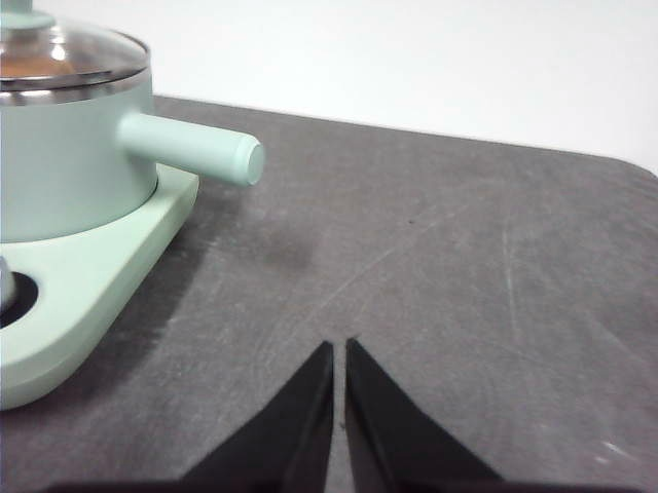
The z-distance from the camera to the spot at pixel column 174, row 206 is 33 cm.
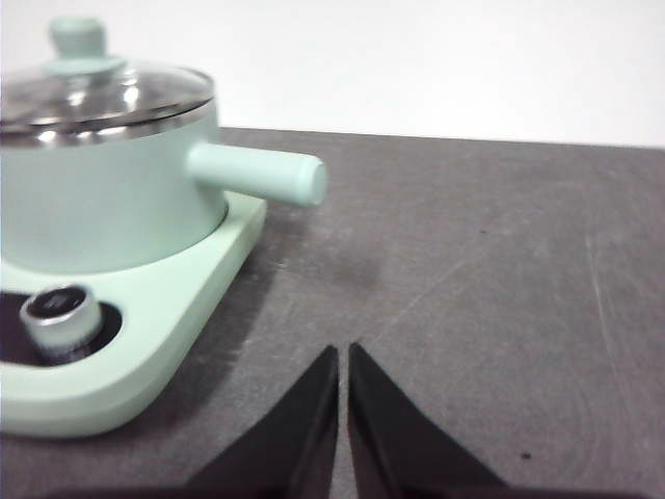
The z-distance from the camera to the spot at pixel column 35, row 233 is 27 cm.
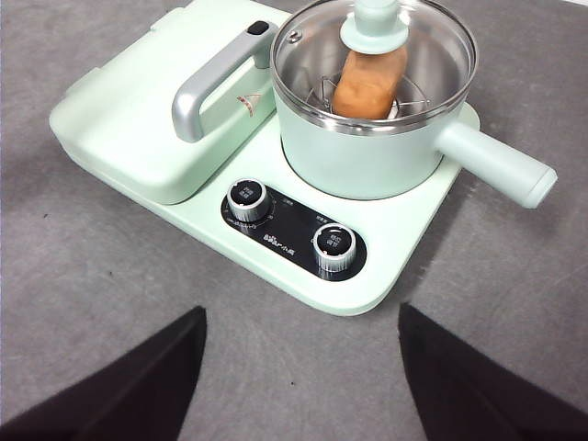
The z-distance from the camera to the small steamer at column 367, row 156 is 31 cm.
